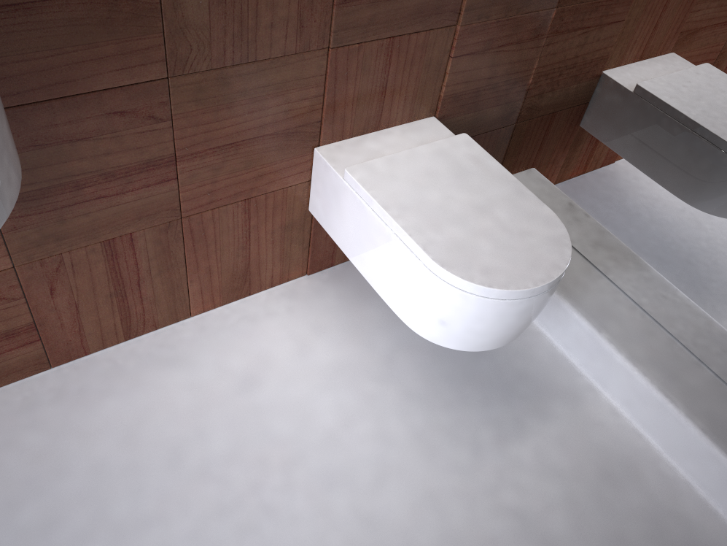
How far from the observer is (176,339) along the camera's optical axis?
1.50 m

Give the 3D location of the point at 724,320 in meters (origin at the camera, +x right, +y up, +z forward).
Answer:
(0.78, -0.10, 1.40)

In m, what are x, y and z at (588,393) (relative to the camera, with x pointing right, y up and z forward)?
(0.54, -0.29, 1.54)

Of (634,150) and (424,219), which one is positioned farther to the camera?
(634,150)

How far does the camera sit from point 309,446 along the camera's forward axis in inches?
53.3

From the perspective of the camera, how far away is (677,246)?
144cm

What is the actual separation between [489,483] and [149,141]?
0.95 metres

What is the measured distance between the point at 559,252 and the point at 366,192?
386mm

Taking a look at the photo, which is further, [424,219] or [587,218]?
[587,218]

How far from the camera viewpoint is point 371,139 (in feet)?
4.70

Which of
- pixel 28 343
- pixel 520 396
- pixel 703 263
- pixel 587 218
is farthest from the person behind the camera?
pixel 587 218

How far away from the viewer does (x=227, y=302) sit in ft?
5.18

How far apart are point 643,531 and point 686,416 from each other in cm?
26

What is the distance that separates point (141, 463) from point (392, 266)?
63cm

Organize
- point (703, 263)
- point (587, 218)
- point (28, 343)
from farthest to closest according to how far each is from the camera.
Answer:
point (587, 218) → point (703, 263) → point (28, 343)

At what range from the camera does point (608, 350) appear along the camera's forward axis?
1495 millimetres

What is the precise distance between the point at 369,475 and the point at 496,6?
40.4 inches

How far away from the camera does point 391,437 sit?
4.57ft

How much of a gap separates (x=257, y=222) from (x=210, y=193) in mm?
163

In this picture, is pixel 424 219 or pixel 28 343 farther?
pixel 28 343

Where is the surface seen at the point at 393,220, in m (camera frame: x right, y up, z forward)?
(0.06, 0.10, 1.22)

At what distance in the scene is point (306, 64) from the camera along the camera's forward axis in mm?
1229

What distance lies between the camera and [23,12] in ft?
2.95
